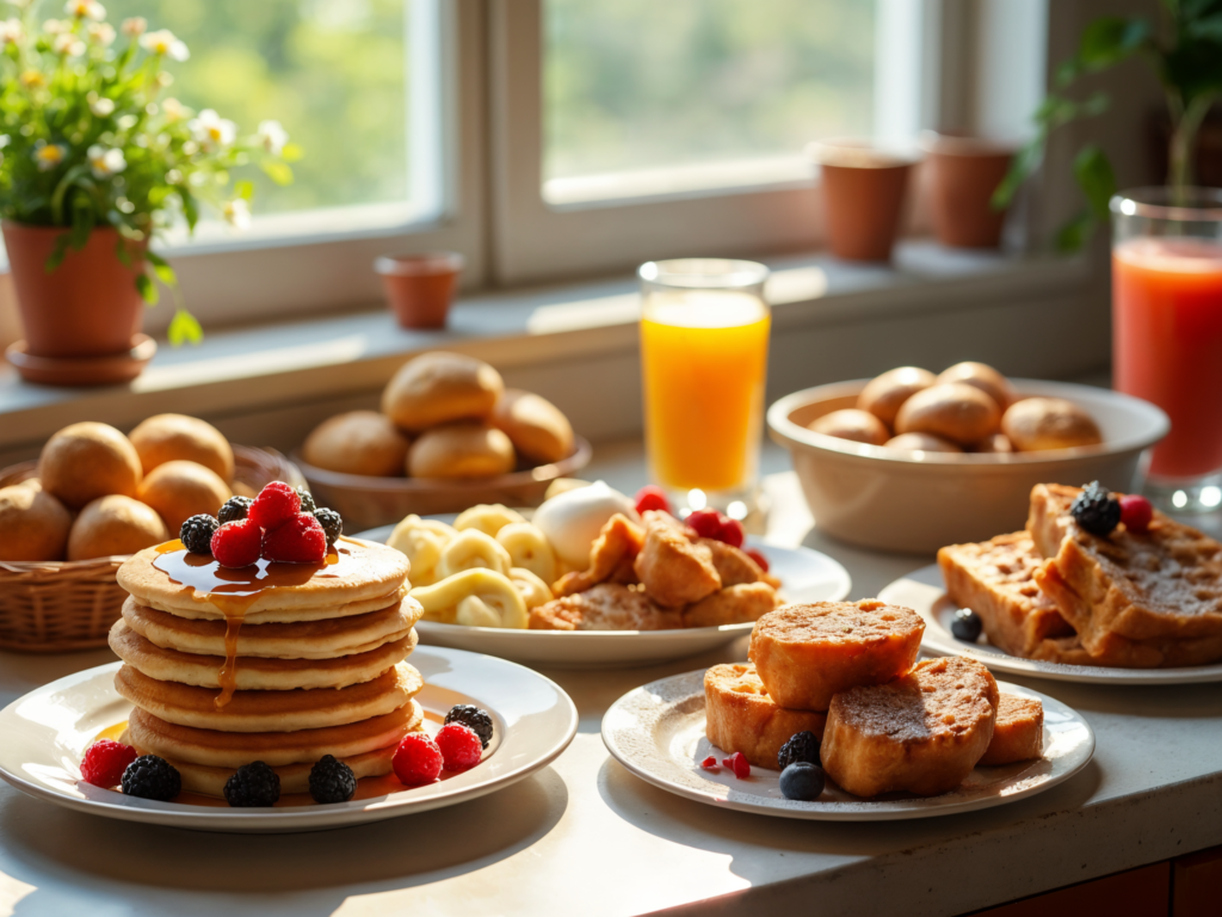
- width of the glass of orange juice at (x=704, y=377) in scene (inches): 2.8
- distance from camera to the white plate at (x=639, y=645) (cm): 108.1
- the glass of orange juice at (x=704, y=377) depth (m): 1.323
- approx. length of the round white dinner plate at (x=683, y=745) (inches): 7.9
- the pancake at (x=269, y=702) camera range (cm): 93.4
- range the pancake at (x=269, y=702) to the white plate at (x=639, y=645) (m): 0.212
